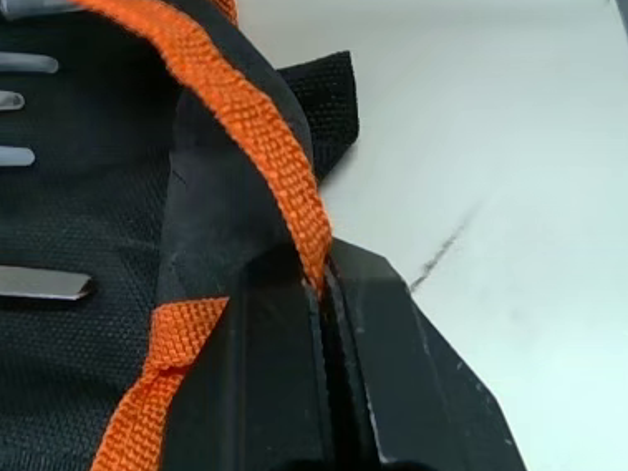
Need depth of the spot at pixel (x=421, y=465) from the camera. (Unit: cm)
5.9

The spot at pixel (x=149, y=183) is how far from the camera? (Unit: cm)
12.4

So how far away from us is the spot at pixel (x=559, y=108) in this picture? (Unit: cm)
13.7

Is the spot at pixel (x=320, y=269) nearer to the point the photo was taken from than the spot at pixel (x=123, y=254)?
Yes

